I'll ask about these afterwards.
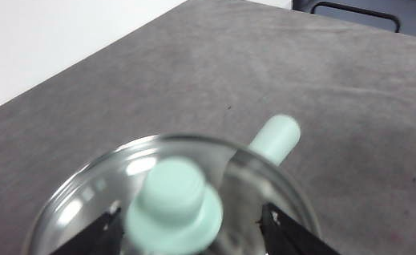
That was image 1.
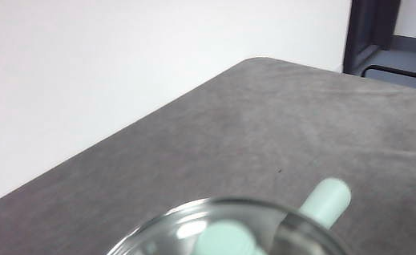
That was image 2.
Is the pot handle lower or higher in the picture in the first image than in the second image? higher
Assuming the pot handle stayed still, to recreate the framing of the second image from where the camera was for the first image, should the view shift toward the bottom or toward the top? toward the top
